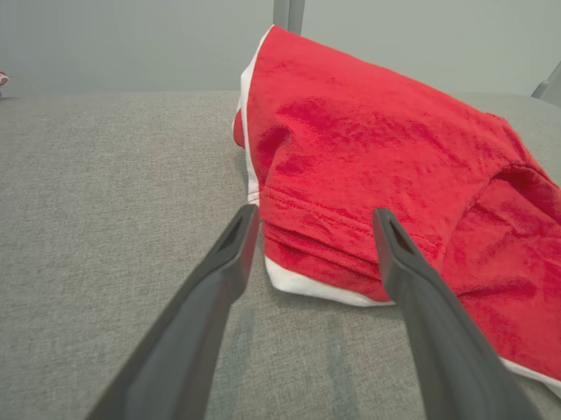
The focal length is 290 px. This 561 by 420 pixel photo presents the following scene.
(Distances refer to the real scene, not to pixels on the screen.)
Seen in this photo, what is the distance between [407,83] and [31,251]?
0.231m

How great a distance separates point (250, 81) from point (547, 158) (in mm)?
342

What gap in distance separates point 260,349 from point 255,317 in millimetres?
15

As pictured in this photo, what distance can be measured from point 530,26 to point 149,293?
1.079 metres

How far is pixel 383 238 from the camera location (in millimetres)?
87

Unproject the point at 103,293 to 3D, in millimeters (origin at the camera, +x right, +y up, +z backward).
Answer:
(-88, -42, -151)

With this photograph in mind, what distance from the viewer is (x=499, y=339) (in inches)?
5.50

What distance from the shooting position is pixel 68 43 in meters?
0.481

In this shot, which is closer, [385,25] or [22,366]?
[22,366]

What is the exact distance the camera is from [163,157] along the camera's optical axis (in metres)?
0.223

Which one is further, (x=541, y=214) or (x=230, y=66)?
(x=230, y=66)

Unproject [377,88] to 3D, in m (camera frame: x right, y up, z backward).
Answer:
(0.055, 0.069, -0.155)

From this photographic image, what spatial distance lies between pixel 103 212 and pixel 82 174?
0.043 meters

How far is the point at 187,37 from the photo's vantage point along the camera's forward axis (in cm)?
52.0

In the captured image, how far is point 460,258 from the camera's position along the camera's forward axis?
14.2cm

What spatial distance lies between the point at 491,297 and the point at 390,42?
26.59 inches

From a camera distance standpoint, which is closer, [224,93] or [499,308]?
[499,308]

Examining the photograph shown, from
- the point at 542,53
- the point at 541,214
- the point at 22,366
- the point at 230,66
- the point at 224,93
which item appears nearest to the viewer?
the point at 22,366

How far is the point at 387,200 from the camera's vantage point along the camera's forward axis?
0.464 ft

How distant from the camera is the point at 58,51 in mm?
485

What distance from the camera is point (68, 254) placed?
16.3 centimetres

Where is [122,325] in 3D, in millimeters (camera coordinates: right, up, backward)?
(-74, -55, -142)

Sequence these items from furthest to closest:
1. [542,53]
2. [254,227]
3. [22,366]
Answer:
[542,53], [22,366], [254,227]
